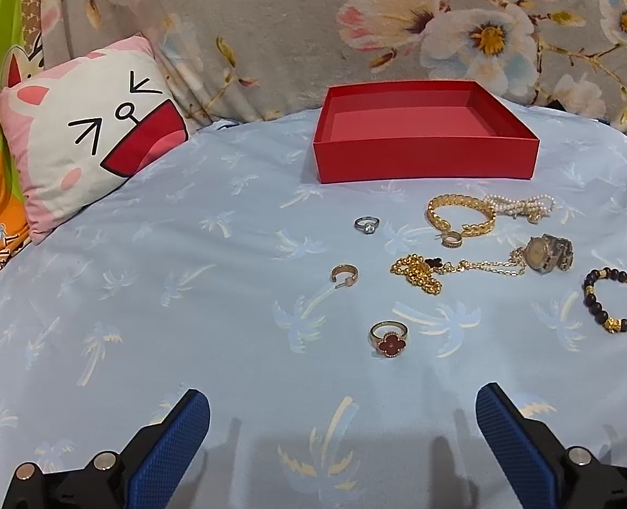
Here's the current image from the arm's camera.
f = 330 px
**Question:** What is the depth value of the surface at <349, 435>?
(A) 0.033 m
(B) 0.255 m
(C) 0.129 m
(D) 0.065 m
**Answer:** C

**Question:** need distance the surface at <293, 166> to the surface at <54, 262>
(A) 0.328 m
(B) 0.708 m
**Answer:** A

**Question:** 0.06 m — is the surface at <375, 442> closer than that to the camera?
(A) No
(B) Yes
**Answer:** A

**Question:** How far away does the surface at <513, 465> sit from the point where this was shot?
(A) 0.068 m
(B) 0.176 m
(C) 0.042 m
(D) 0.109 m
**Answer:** A

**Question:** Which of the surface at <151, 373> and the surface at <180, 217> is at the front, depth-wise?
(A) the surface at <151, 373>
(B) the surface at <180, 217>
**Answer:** A

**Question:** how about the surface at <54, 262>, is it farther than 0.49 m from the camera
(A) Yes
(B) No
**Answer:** B

